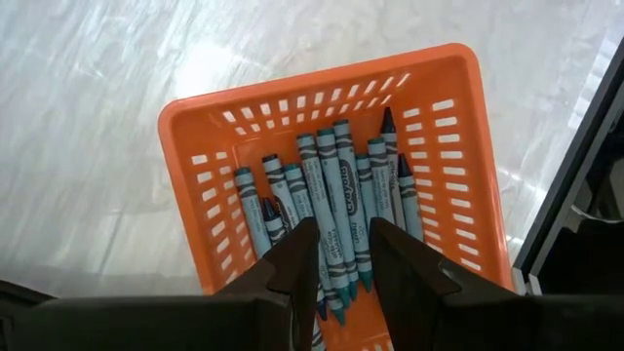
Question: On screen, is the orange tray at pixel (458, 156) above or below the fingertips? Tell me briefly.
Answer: The orange tray at pixel (458, 156) appears above the fingertips in the image.

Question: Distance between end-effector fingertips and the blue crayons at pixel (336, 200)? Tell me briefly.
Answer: Estimated at 1.6 inches.

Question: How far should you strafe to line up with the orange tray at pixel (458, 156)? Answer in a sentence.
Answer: It's 1.8 inches right.

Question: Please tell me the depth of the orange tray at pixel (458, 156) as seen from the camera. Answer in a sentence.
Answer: The orange tray at pixel (458, 156) sits about 4.9 inches away.

